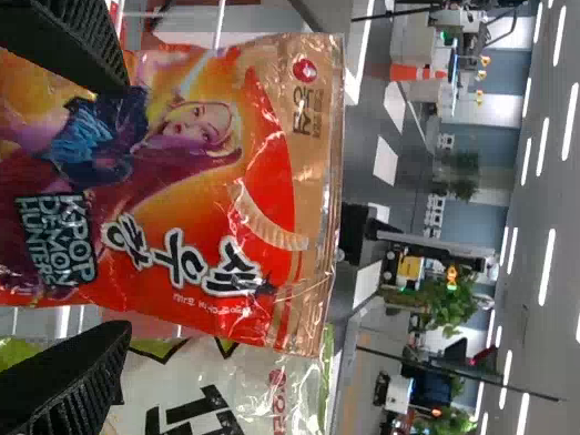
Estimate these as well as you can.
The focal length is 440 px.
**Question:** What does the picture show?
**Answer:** A gripper with black ribbed fingers is at a red and orange snack bag in a large indoor space, with the view turned on its side.

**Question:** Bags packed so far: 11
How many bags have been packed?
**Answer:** 11 bags

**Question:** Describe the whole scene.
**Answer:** The view is turned sideways, with black gripper fingers on the left around a shiny, colorful snack bag with Korean writing. Another bag, mostly white with some green, lies next to it. Behind them is a large indoor space with plants, equipment, an orange cone and rows of bright ceiling lights.

**Question:** Could you figure out which of the spot at pixel <54, 59> and the green-and-white bag at <195, 398> is farther away?
**Answer:** the green-and-white bag at <195, 398>

**Question:** Find the depth of the spot at pixel <210, 403>.
**Answer:** 9.1 inches

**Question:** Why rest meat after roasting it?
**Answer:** Resting lets the juices settle back through the meat so fewer run out when it is cut.

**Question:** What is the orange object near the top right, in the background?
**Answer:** Cone

**Question:** what depth is the orange bag at <201, 199> at
**Answer:** 8.2 inches

